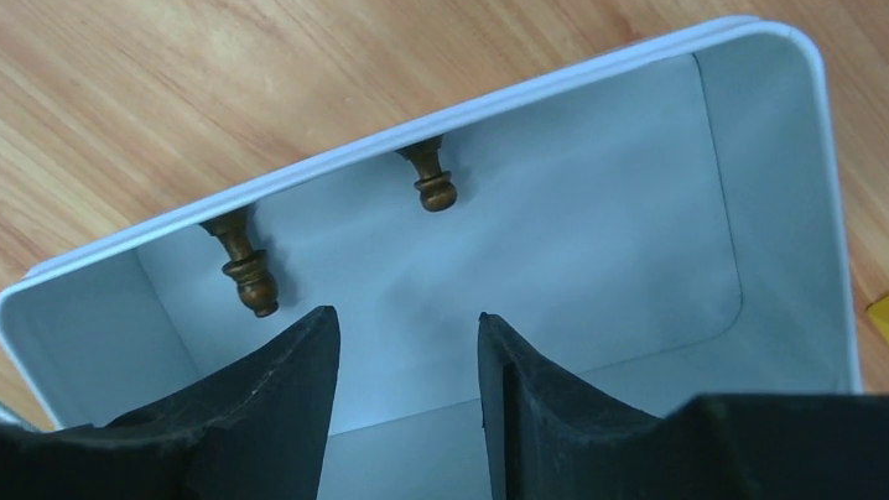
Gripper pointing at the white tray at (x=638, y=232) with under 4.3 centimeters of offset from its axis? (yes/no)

No

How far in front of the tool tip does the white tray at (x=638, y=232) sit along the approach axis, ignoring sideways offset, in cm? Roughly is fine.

3

